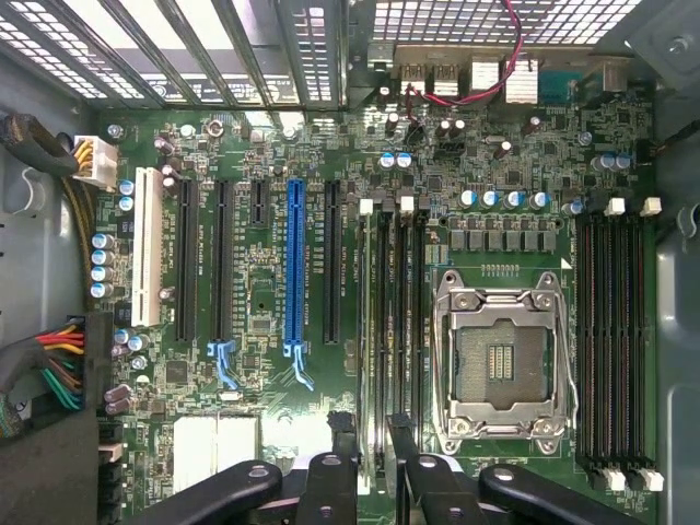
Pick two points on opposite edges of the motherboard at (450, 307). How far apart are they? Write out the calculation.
Physical size ≈ 31.9 cm
Endpoints: (96, 309), (654, 306)
Apparent size = √((654 − 96)² + (309 − 306)²) = 558 px
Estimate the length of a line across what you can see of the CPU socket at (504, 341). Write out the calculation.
Physical size ≈ 8.2 cm
Endpoints: (504, 437), (505, 288)
Apparent size = √((505 − 504)² + (437 − 288)²) = 149 px
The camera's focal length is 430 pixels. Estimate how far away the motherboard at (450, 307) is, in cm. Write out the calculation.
Distance = focal length × physical size / apparent size = 430 × 31.9 / 558 = 24.6 cm
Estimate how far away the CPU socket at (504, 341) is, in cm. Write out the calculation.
Distance = focal length × physical size / apparent size = 430 × 8.2 / 149 = 23.7 cm
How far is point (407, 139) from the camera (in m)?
0.236
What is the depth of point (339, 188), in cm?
23.9
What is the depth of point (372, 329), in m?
0.242
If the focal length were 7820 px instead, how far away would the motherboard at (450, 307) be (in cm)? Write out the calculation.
Distance = focal length × physical size / apparent size = 7820 × 31.9 / 558 = 447.1 cm
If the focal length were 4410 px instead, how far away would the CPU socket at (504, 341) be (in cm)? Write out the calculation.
Distance = focal length × physical size / apparent size = 4410 × 8.2 / 149 = 242.7 cm
